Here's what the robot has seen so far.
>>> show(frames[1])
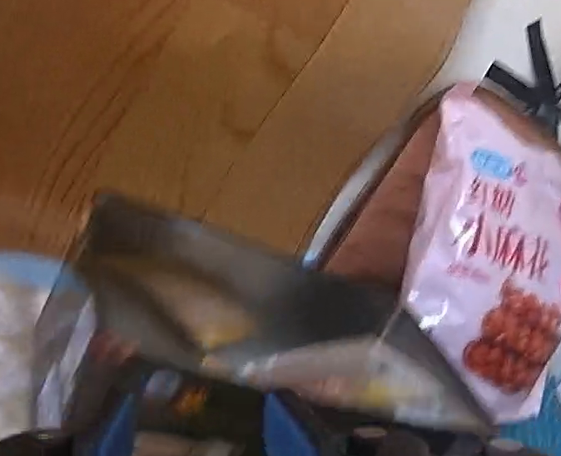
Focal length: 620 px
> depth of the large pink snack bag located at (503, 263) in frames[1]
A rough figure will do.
436 mm.
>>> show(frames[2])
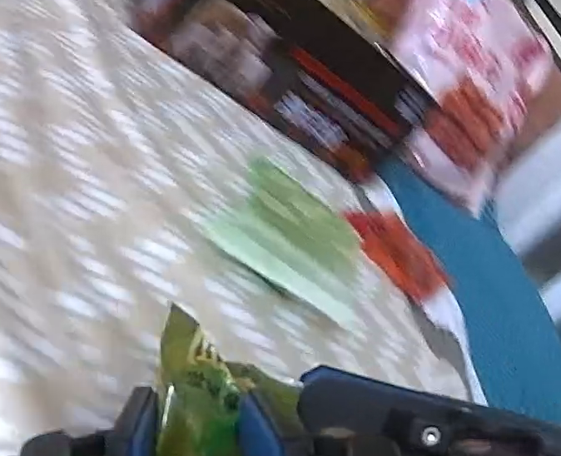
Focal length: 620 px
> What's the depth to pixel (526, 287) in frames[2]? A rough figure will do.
636 mm.
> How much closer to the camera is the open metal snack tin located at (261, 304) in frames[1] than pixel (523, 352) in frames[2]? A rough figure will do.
156 mm.
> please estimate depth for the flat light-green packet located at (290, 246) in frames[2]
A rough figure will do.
239 mm.
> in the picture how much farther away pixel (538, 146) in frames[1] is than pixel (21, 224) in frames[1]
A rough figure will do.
98 mm.
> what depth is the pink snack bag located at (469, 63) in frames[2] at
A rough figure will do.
573 mm.
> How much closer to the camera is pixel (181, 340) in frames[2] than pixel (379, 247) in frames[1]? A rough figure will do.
326 mm.
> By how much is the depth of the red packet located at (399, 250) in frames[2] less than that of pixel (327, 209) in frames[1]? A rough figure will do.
100 mm.
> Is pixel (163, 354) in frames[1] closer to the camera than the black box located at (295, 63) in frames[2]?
Yes.
